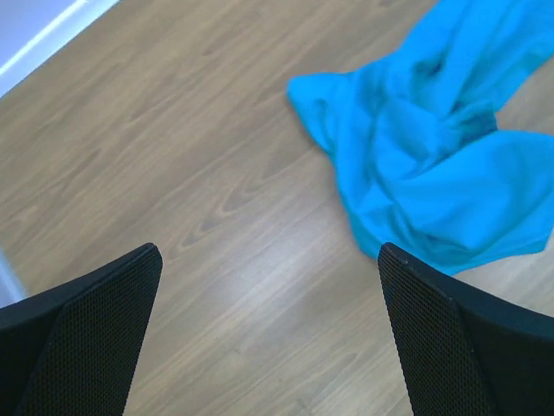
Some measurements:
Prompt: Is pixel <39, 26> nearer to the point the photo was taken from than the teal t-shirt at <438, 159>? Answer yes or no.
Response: no

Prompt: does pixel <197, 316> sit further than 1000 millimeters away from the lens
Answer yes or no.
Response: no

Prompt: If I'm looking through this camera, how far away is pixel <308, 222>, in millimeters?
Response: around 432 millimeters

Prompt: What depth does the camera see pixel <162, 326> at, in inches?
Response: around 17.4 inches

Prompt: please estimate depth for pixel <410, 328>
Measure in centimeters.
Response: around 11.4 centimeters

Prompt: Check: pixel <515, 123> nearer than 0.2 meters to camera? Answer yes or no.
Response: no

